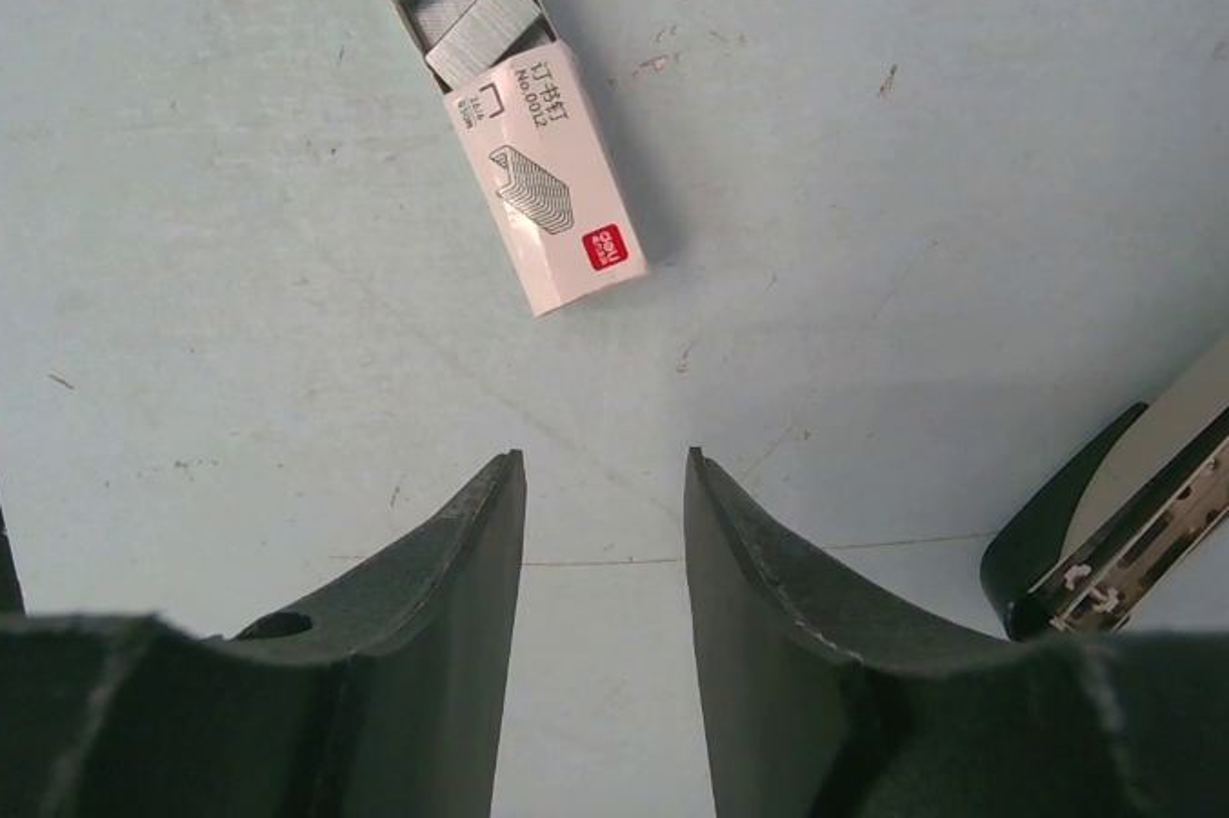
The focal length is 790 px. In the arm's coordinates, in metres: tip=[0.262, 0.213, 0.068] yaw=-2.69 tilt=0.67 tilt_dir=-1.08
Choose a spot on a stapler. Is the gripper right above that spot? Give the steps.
Stapler: at (1220, 438)
Spot straight below the gripper: (609, 398)
Error right in the picture ≈ 0.139 m
Error up in the picture ≈ -0.002 m
Picture right, in the arm's axes = (cos(yaw), sin(yaw)) = (cos(-2.69), sin(-2.69)) = (-0.900, -0.436)
Picture up, in the arm's axes = (-sin(yaw), cos(yaw)) = (0.436, -0.900)
Move = error right × picture right + error up × picture up = 0.139 × (-0.900, -0.436) + (-0.002) × (0.436, -0.900) = (-0.126, -0.059) m
Target = tip + move = (0.262, 0.213) + (-0.126, -0.059) = (0.136, 0.154) m
Distance to move = √((-0.126)² + (-0.059)²) = 0.139 m
Lined up (within 0.02 m)? 0.139 ≥ 0.02, so no
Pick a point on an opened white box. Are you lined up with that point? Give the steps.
Opened white box: at (551, 184)
Spot straight below the gripper: (609, 398)
Error right in the picture ≈ -0.012 m
Error up in the picture ≈ 0.054 m
Picture right, in the arm's axes = (cos(yaw), sin(yaw)) = (cos(-2.69), sin(-2.69)) = (-0.900, -0.436)
Picture up, in the arm's axes = (-sin(yaw), cos(yaw)) = (0.436, -0.900)
Move = error right × picture right + error up × picture up = -0.012 × (-0.900, -0.436) + 0.054 × (0.436, -0.900) = (0.034, -0.043) m
Target = tip + move = (0.262, 0.213) + (0.034, -0.043) = (0.296, 0.170) m
Distance to move = √(0.034² + (-0.043)²) = 0.055 m
Lined up (within 0.02 m)? 0.055 ≥ 0.02, so no
